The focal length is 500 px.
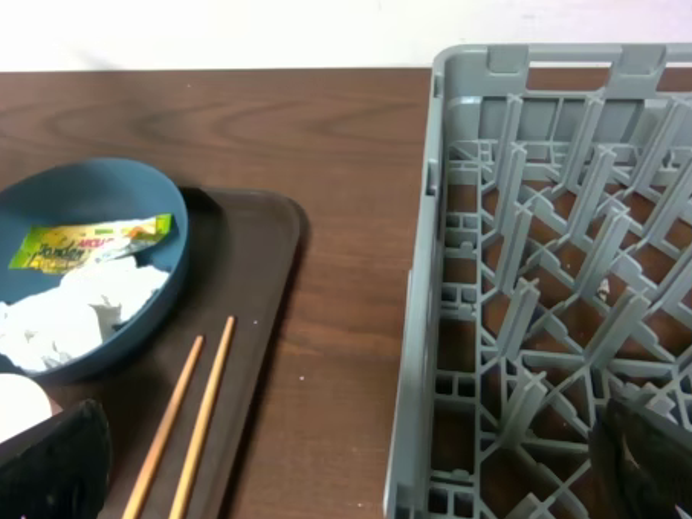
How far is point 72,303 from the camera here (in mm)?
350

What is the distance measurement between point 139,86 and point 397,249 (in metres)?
0.382

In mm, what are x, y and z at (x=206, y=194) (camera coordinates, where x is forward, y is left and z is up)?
(430, 121, 56)

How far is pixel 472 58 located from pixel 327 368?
25.4 centimetres

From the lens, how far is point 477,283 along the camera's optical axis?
1.126 ft

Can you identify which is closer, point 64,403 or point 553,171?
point 64,403

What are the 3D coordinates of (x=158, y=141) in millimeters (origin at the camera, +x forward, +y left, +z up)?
(503, 191, 121)

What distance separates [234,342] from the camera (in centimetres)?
35.3

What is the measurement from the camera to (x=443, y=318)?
33.8cm

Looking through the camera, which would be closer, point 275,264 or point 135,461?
point 135,461

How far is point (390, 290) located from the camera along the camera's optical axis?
14.51 inches

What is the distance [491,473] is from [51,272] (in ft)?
1.182

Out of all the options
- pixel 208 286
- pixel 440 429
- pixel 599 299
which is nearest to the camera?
pixel 440 429

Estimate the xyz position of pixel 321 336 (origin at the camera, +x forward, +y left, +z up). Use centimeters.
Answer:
(35.1, 1.7, -5.5)

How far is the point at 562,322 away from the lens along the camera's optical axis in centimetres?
32.8

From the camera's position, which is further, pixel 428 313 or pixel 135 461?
pixel 135 461

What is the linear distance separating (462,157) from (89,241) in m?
0.316

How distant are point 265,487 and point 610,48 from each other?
380mm

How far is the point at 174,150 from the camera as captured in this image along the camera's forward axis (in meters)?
0.492

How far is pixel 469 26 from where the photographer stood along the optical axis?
1.614 ft

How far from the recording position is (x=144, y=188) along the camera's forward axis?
0.405 metres

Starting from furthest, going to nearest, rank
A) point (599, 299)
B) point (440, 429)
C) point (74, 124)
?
point (74, 124), point (599, 299), point (440, 429)

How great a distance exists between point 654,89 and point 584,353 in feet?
0.709
